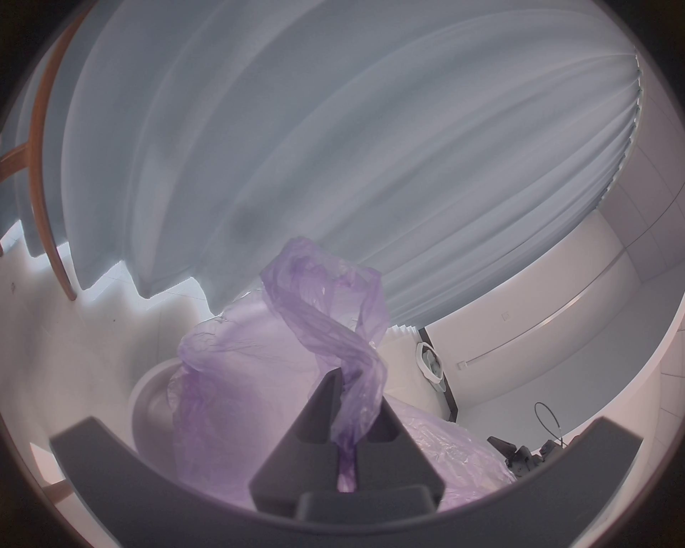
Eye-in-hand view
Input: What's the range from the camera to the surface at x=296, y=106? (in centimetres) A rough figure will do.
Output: roughly 23 cm
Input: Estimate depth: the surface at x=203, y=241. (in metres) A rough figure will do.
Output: roughly 0.37 m
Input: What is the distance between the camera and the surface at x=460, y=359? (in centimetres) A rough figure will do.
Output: roughly 171 cm
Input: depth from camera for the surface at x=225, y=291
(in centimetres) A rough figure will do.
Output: roughly 45 cm
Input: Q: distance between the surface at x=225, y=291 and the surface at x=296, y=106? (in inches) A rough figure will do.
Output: roughly 18 in
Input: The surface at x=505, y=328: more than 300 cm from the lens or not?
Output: no
